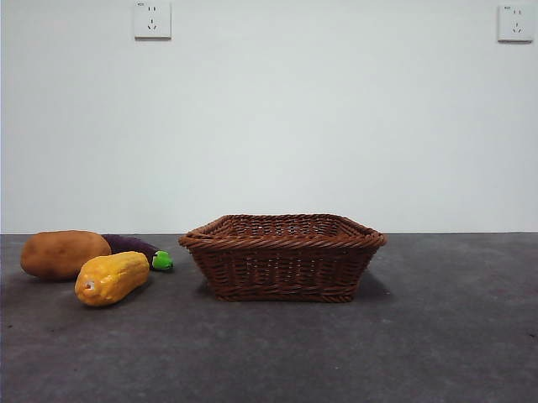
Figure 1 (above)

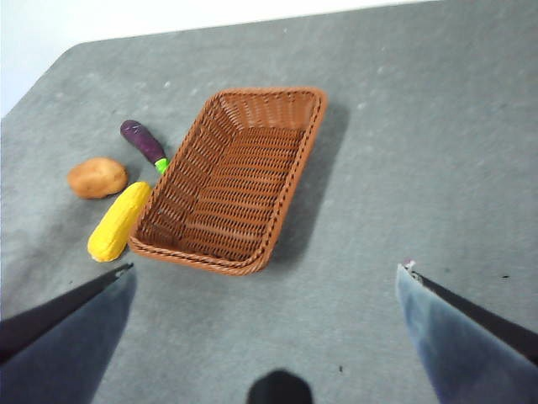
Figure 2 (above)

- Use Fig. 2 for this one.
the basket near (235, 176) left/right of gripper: left
